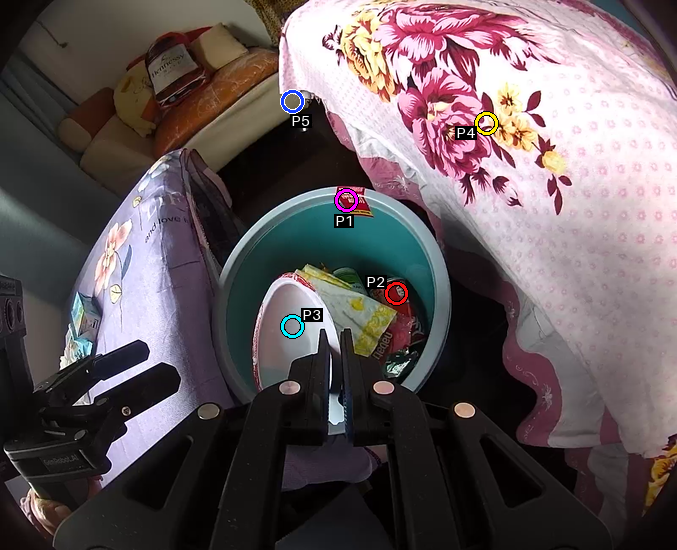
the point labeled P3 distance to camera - 13.0 cm
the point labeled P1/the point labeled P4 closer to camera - the point labeled P4
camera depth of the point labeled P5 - 88.1 cm
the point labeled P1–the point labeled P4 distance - 15.6 cm
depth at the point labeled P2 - 33.6 cm
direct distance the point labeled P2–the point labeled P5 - 93.9 cm
